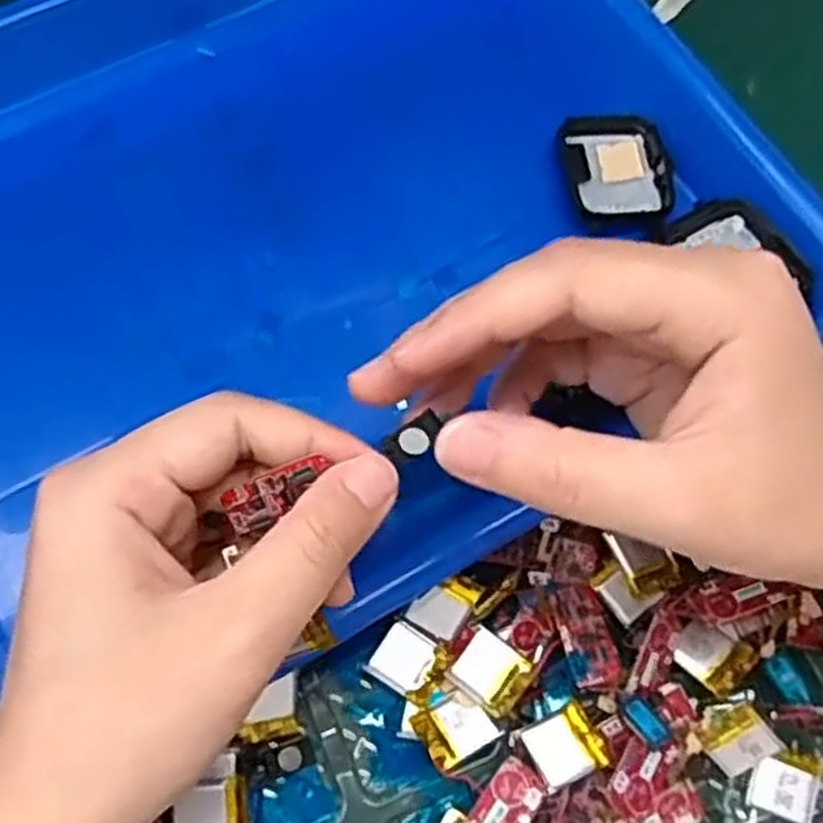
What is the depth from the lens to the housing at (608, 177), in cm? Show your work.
Opposite edges: (561, 169), (671, 169)
Physical span across the view ≈ 3.9 cm
Apparent span = 671 - 561 = 110 px
Focal length ≈ 920 px
Distance = focal length × physical span / apparent span = 920 × 3.9 / 110 = 32.6 cm
